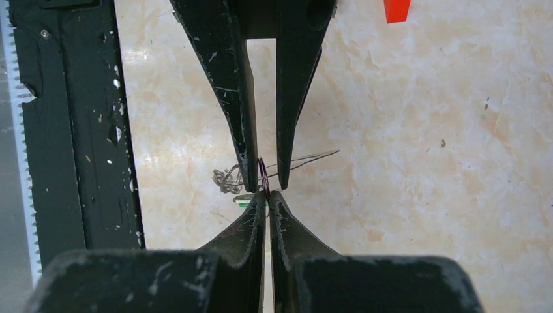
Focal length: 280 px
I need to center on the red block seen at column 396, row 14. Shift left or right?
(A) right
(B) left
A
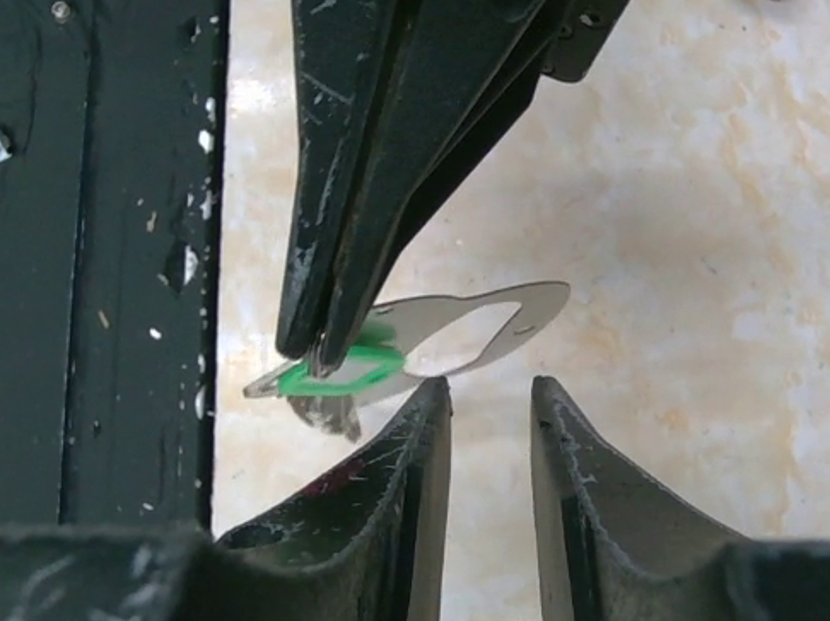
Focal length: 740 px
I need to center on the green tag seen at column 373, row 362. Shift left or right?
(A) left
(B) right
A
